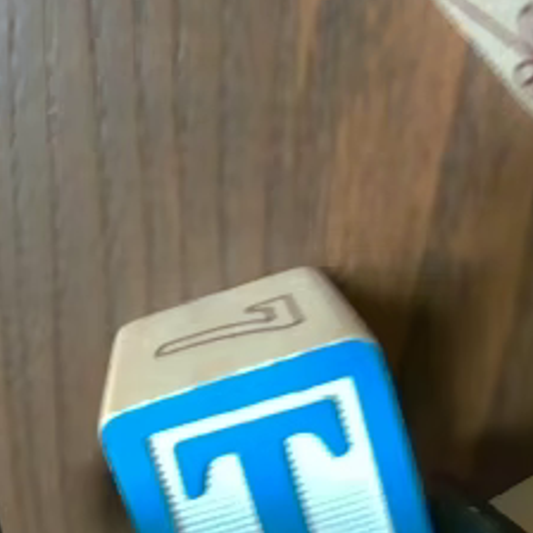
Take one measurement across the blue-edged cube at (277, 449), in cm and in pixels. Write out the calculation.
Actual size ≈ 3.0 cm
Endpoints: (124, 498), (398, 411)
Size in the image = √((398 - 124)² + (498 - 411)²) = 287 px
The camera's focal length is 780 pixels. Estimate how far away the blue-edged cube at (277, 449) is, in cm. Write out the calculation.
Distance from the camera = focal length · actual size / size in the image = 780 · 3.0 / 287 = 8.2 cm
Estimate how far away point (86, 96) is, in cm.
10.2
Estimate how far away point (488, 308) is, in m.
0.113
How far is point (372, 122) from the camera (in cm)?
10.5
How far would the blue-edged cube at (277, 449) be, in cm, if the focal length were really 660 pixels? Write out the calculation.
Distance from the camera = focal length · actual size / size in the image = 660 · 3.0 / 287 = 6.9 cm
